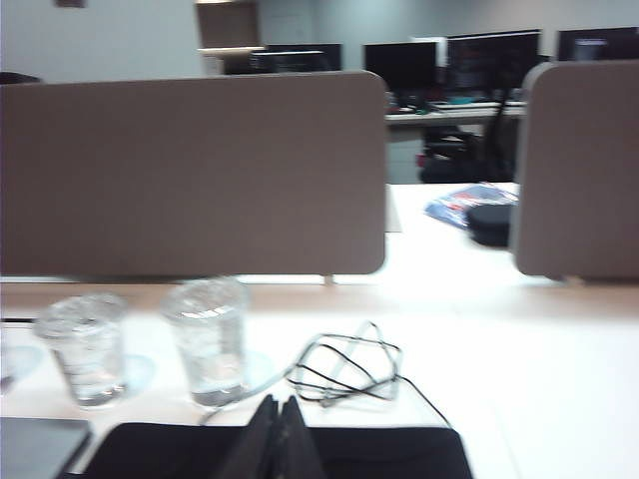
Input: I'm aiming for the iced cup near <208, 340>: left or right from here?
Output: Left.
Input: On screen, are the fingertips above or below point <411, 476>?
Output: Above.
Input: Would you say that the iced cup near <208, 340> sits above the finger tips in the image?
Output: Yes.
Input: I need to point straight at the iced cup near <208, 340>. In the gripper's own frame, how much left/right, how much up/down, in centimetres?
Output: Left 11.9 centimetres and down 25.7 centimetres.
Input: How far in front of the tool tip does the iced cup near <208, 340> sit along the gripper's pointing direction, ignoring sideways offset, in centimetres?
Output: About 28.3 centimetres.
